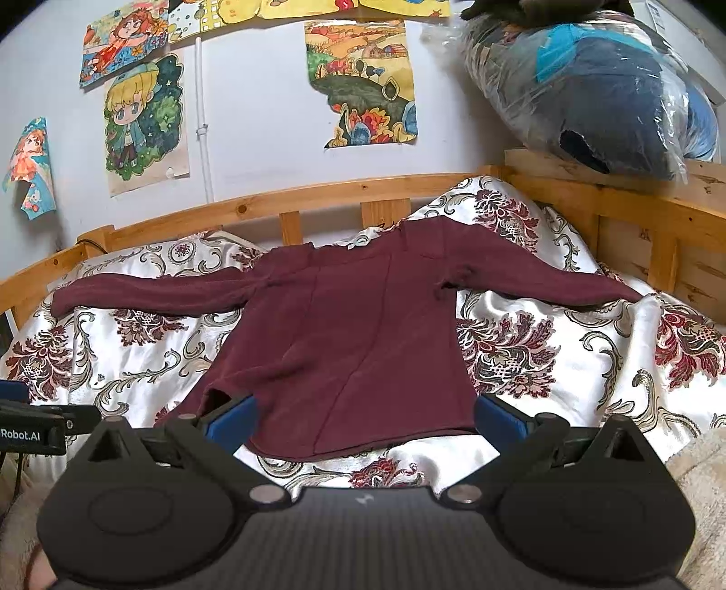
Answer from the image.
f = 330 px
Estimate the real-world distance between the surface at (369, 372) and the surface at (365, 450). Answer: 11.3 cm
From where this photo was taken, how far away is the surface at (443, 107)? Answer: 74.0 cm
Compare the depth of the surface at (369, 372) and the surface at (141, 465). Which is farther? Answer: the surface at (369, 372)
From this vantage point, how far off is the surface at (418, 125)? Answer: 75.5 cm
Quick check: how far is the surface at (418, 125) from the surface at (141, 465)? Answer: 88.7 cm
